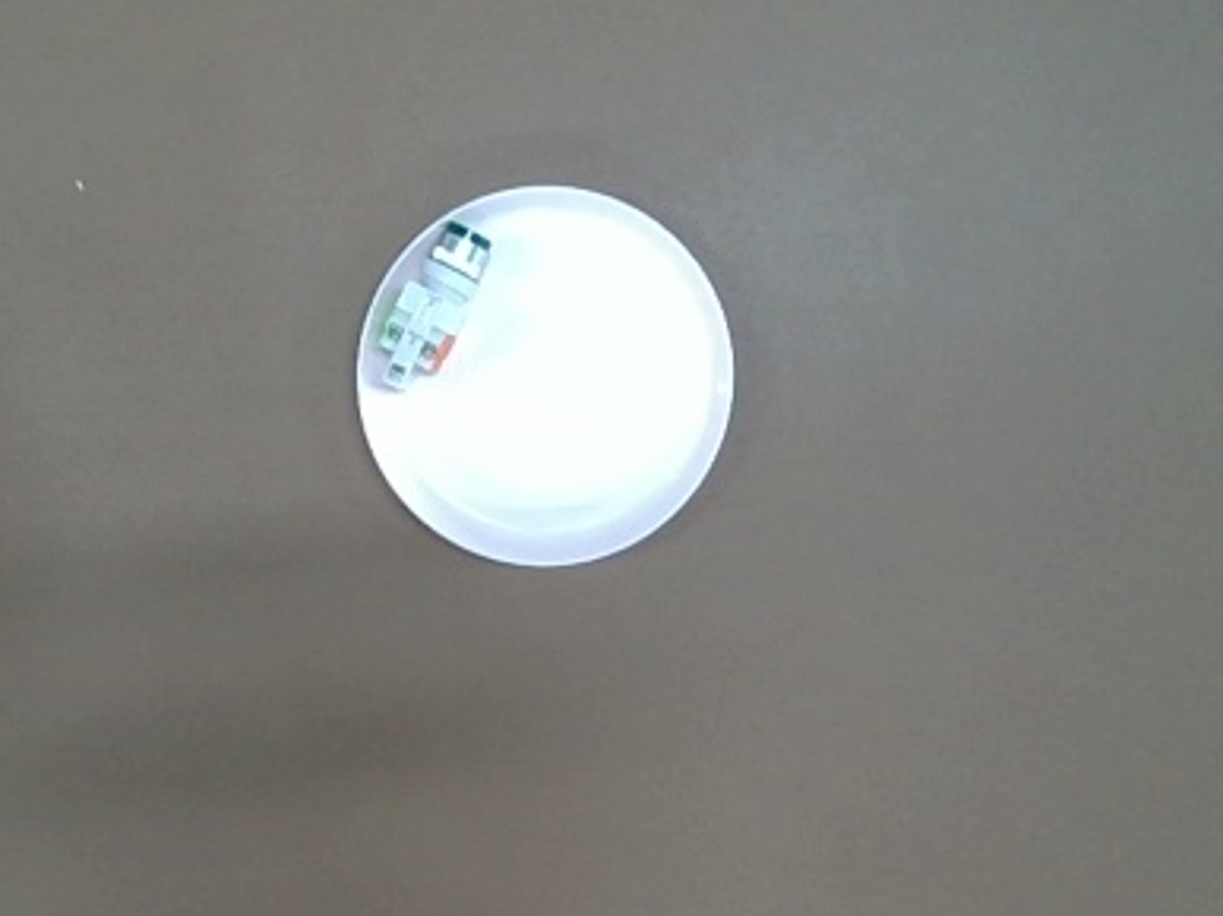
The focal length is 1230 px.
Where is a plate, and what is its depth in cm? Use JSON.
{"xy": [567, 431], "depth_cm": 61.8}
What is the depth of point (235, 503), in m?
0.634
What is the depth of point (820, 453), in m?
0.618
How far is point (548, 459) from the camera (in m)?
0.621
